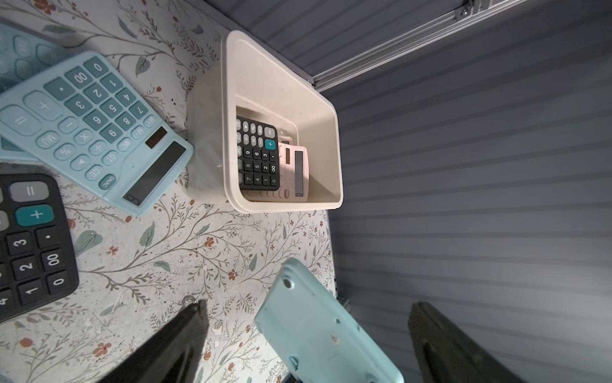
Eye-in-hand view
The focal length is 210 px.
1. For alignment with the storage box near (x=249, y=85), what lateral step should the arm take?
left: 9.4 centimeters
2. how to center the jaws on the blue calculator near (x=75, y=116)? left or right, up or down, how much
left: 23.7 centimeters, up: 5.3 centimeters
3. Gripper frame: the storage box near (x=249, y=85)'s up/down offset from the tool axis?
up: 7.3 centimeters
4. From the fingertips, how far forward (along the gripper axis) is the black calculator near (x=256, y=134)?
32.3 centimeters
